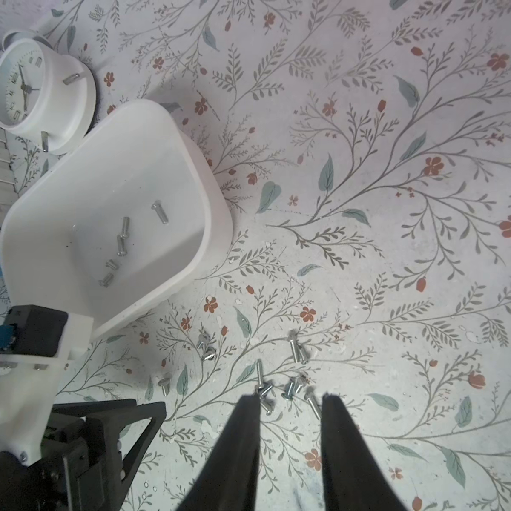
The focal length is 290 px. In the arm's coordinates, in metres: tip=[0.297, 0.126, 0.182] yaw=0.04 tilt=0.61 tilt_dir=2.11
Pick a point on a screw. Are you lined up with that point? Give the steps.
Screw: pixel (308, 398)
Spot straight below the gripper: (350, 323)
Offset right in the image ≈ -0.037 m
Offset up in the image ≈ -0.065 m
Image right, in the arm's axes = (cos(yaw), sin(yaw)) = (cos(0.04), sin(0.04)) = (0.999, 0.040)
Image up, in the arm's axes = (-sin(yaw), cos(yaw)) = (-0.040, 0.999)
Move = offset right · image right + offset up · image up = -0.037 · (0.999, 0.040) + (-0.065) · (-0.040, 0.999) = (-0.034, -0.066) m
Target = tip + move = (0.297, 0.126) + (-0.034, -0.066) = (0.263, 0.060) m
Distance to move = √((-0.034)² + (-0.066)²) = 0.074 m
Lined up (within 0.02 m)? 0.074 ≥ 0.02, so no
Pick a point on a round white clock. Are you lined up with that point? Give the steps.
Round white clock: pixel (41, 91)
Spot straight below the gripper: (350, 323)
Offset right in the image ≈ -0.319 m
Offset up in the image ≈ 0.220 m
Image right, in the arm's axes = (cos(yaw), sin(yaw)) = (cos(0.04), sin(0.04)) = (0.999, 0.040)
Image up, in the arm's axes = (-sin(yaw), cos(yaw)) = (-0.040, 0.999)
Move = offset right · image right + offset up · image up = -0.319 · (0.999, 0.040) + 0.220 · (-0.040, 0.999) = (-0.327, 0.207) m
Target = tip + move = (0.297, 0.126) + (-0.327, 0.207) = (-0.030, 0.333) m
Distance to move = √((-0.327)² + 0.207²) = 0.387 m
Lined up (within 0.02 m)? 0.387 ≥ 0.02, so no
